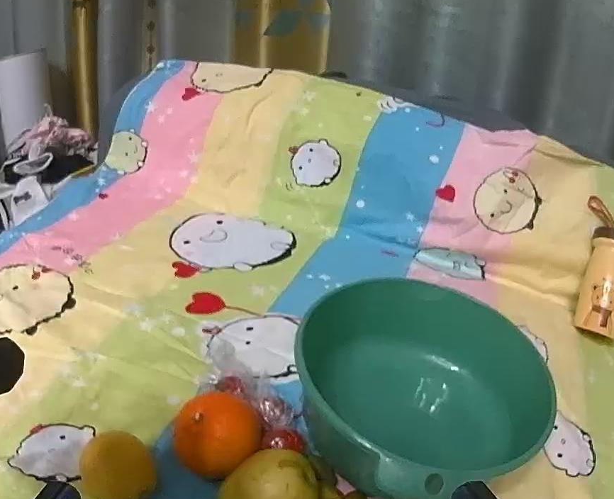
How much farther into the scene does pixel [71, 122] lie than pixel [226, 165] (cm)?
49.3 centimeters.
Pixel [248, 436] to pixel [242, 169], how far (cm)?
47.6 centimeters.
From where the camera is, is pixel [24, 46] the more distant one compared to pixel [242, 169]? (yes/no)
Yes.
